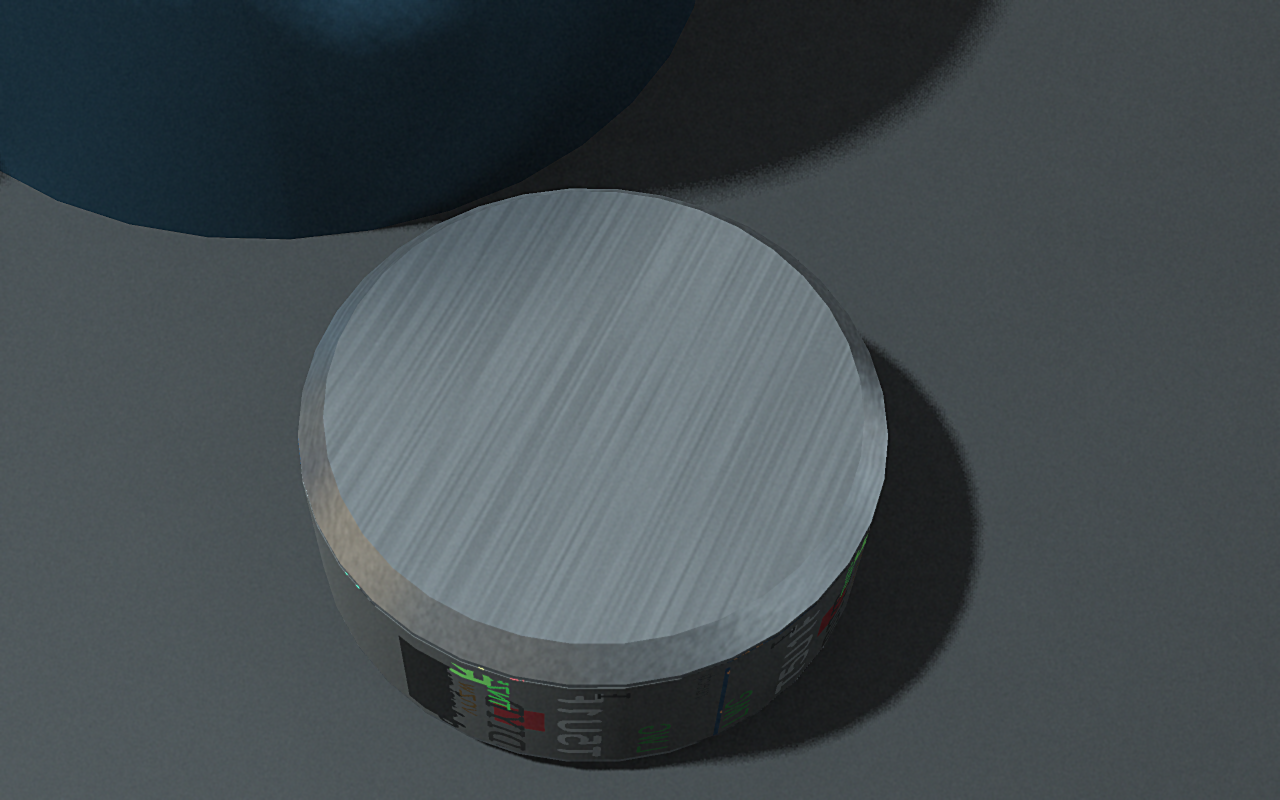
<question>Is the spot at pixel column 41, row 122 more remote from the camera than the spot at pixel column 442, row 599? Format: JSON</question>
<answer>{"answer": true}</answer>
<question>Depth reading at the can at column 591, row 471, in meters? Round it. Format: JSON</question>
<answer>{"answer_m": 0.24}</answer>
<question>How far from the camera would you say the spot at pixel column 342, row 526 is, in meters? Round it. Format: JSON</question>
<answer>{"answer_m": 0.23}</answer>
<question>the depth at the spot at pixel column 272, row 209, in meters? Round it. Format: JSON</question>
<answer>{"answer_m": 0.30}</answer>
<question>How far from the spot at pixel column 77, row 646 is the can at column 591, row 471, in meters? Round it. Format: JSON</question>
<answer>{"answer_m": 0.09}</answer>
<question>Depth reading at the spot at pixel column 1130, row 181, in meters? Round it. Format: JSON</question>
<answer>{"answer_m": 0.32}</answer>
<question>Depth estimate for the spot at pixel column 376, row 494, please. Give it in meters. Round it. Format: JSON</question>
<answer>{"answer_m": 0.23}</answer>
